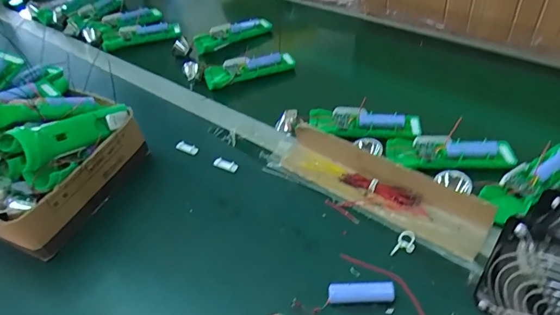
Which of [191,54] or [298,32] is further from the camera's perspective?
[298,32]

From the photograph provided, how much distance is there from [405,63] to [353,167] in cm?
58.1

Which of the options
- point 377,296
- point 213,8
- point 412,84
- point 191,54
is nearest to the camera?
point 377,296

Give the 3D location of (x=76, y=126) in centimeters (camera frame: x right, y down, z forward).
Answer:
(-26.2, -4.0, 54.7)

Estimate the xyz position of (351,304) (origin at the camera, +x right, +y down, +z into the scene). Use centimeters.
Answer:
(7.5, 15.4, 44.4)

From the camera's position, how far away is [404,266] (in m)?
0.47

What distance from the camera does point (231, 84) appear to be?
2.547 feet

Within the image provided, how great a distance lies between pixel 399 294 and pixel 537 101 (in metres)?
0.86

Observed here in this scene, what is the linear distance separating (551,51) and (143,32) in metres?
0.82

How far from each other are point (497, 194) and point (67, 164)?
53.5 centimetres

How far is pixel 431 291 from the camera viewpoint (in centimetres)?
44.8

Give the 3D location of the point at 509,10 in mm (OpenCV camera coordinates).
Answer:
(417, -269, 771)

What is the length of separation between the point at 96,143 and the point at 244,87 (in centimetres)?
32.8

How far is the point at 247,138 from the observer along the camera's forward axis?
0.66 meters

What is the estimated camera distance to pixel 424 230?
0.50 m

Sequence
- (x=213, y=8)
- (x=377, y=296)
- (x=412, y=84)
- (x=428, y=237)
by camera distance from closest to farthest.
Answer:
(x=377, y=296) → (x=428, y=237) → (x=412, y=84) → (x=213, y=8)

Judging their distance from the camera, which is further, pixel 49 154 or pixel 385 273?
pixel 49 154

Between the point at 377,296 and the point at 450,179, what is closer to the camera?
the point at 377,296

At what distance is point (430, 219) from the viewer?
511mm

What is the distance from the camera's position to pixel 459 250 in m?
0.48

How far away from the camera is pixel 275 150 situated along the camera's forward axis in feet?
2.08

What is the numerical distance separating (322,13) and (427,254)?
0.75 meters

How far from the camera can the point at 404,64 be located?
41.26 inches
